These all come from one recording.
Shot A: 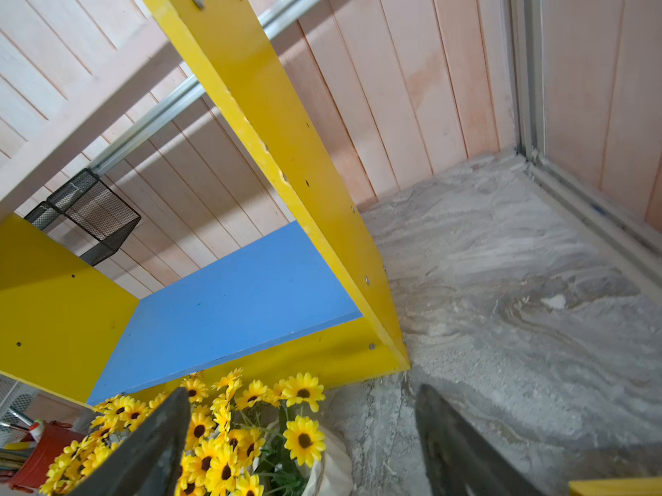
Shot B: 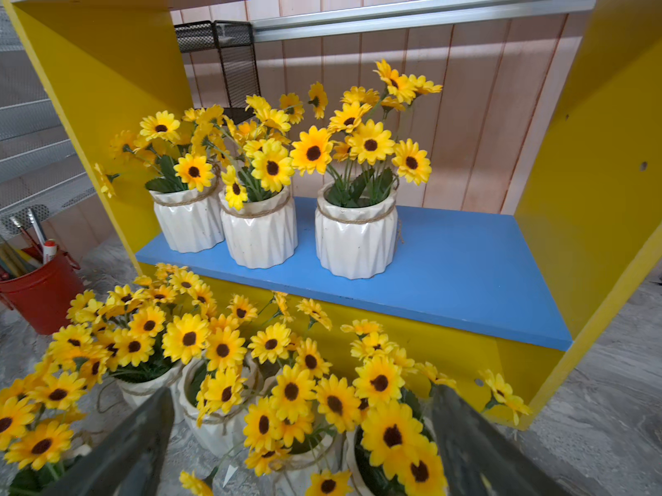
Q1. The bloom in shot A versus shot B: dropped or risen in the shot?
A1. dropped

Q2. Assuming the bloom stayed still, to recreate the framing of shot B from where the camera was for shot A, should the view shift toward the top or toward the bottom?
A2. toward the bottom

